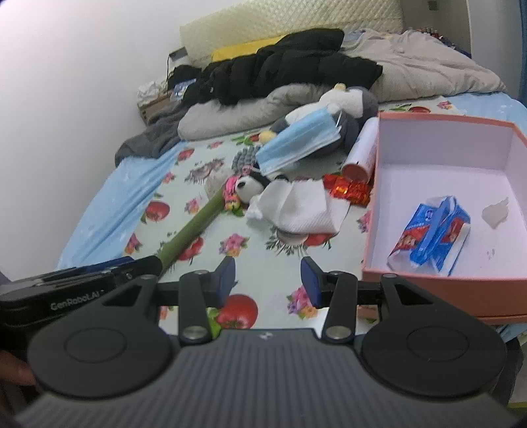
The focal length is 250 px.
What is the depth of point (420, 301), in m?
0.074
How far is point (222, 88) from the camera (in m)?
0.778
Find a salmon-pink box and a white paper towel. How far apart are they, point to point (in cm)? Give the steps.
Salmon-pink box: at (473, 159), depth ≈ 36.5 cm
White paper towel: at (297, 207), depth ≈ 41.7 cm
Offset across the image ≈ 38.5 cm
Depth offset = 41.7 - 36.5 = 5.2 cm
Straight-line distance = √(offset across the image² + depth offset²) = √(38.5² + 5.2²) = 38.8 cm
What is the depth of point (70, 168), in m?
1.130
